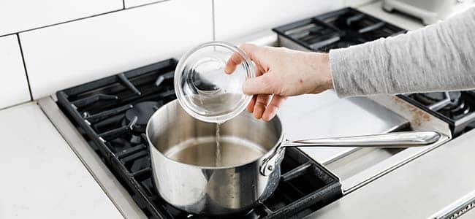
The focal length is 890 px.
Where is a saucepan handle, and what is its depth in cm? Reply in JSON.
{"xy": [355, 142], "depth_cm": 118.8}
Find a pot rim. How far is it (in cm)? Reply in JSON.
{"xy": [213, 168], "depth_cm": 111.2}
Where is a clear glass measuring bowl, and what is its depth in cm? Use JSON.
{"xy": [213, 82], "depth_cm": 128.8}
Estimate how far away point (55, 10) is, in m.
1.395
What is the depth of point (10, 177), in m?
1.257
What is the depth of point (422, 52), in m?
1.095
